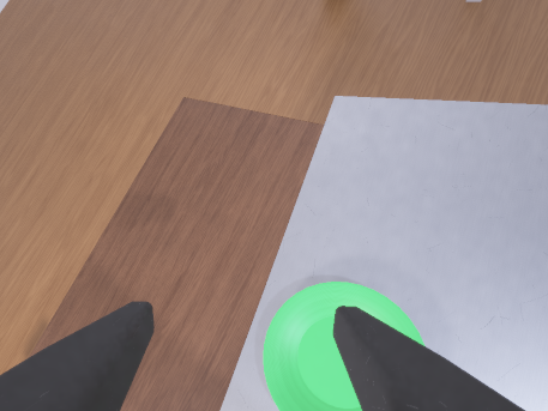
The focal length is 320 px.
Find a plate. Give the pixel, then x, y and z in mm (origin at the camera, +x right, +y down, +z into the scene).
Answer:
(318,366), at (53, 200, 380)

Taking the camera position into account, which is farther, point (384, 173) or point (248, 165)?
point (248, 165)

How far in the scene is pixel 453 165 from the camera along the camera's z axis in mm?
449

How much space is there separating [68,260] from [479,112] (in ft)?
6.12

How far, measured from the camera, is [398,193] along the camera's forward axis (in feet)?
1.48

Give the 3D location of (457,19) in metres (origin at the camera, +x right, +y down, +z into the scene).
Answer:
(0.773, -0.787, 1.551)

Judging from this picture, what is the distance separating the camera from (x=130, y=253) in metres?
0.54

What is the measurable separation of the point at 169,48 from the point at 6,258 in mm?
1690

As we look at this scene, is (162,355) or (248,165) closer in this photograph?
(162,355)

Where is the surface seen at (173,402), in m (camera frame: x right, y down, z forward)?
(-0.144, 0.279, 0.408)

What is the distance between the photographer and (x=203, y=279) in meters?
0.48

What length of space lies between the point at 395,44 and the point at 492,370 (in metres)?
1.56

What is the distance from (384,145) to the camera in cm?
48.9

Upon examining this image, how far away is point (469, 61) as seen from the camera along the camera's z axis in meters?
1.45

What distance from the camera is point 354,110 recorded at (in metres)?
0.53

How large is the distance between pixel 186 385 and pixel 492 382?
1.195ft

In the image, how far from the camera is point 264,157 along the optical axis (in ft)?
1.77
